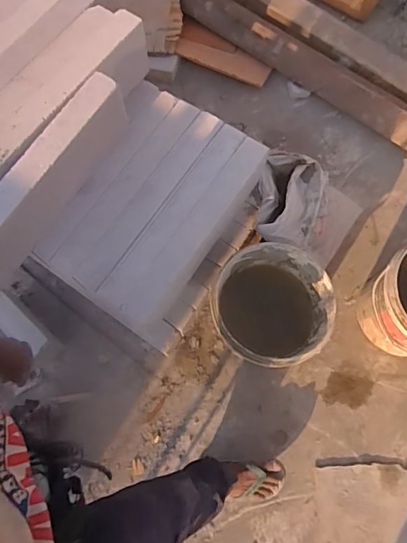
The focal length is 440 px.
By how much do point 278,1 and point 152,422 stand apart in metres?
1.600

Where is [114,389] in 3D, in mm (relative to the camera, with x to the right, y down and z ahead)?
(-278, 361, 1393)

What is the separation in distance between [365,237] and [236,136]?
0.633 metres

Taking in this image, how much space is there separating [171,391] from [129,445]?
0.195m

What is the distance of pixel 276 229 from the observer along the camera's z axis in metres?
1.240

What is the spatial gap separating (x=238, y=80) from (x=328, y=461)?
132.4 centimetres

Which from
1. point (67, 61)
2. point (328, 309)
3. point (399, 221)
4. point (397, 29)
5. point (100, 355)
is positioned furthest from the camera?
point (397, 29)

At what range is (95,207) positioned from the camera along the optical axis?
115.1 centimetres

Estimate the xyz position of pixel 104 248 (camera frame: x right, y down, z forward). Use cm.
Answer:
(-25.5, -6.1, 111.8)

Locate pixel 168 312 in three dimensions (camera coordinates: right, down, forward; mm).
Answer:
(-99, 113, 1255)

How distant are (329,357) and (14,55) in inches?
49.37

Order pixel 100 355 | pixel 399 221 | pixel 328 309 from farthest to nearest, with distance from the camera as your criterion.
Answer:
1. pixel 399 221
2. pixel 100 355
3. pixel 328 309

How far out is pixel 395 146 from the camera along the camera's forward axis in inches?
62.91

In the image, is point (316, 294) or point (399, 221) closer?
point (316, 294)

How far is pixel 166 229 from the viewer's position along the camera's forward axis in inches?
44.92

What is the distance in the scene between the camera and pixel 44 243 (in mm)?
1127

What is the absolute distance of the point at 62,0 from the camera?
1.073m

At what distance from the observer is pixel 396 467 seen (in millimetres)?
1367

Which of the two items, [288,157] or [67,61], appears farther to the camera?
[288,157]

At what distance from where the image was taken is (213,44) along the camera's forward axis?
5.383 feet

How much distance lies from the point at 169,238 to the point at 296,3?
1187mm

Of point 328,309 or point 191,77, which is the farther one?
point 191,77

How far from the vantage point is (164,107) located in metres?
1.224
